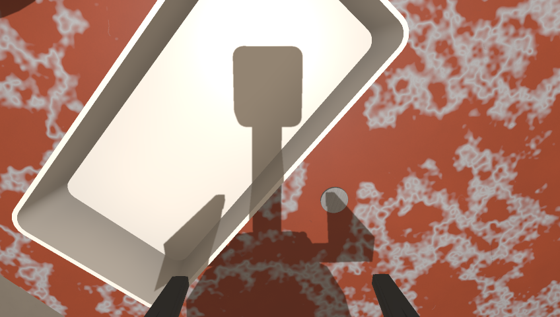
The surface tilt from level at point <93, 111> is 90 deg.
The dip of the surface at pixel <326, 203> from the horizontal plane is 0 deg.
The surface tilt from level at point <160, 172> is 0 deg.
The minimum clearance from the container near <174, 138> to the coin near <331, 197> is 44 mm.
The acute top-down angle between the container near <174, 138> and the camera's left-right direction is 49 deg.
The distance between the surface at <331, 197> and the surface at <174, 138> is 121 mm.
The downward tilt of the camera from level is 72 deg.
